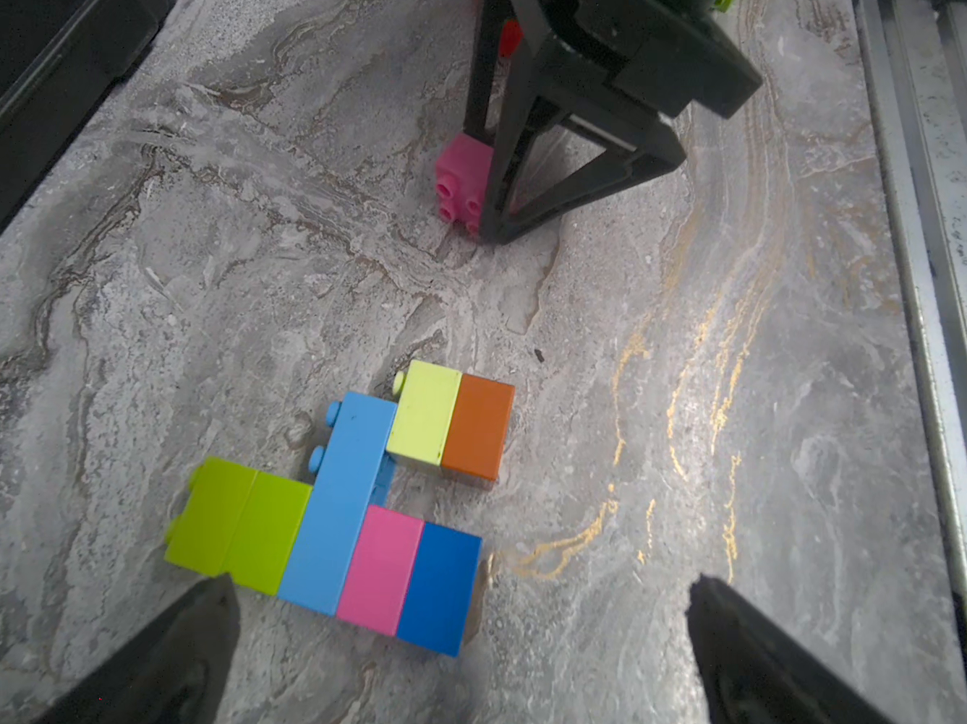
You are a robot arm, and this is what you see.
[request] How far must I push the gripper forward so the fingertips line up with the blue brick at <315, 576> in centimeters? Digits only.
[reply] 4
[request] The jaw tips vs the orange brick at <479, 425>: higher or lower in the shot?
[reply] lower
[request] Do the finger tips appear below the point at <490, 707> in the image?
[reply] no
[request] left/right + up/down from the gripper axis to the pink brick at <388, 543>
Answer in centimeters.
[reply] left: 2; down: 4
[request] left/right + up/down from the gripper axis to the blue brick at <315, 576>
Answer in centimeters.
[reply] left: 4; down: 4
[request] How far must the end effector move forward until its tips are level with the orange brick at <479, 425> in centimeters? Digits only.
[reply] 7
